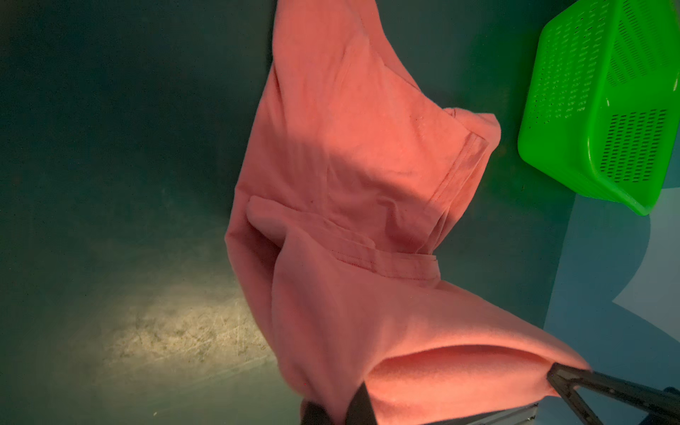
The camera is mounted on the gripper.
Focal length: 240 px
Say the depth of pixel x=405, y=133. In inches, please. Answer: Somewhere near 9.8 in.
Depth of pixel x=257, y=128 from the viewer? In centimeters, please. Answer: The camera is 20.0 cm from pixel x=257, y=128.
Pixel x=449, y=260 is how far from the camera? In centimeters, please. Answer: About 33.9 cm.
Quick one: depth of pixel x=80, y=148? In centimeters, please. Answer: Depth: 15.5 cm.
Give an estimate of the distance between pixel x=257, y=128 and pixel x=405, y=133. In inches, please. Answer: Just about 5.8 in.
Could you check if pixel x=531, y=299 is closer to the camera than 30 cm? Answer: no
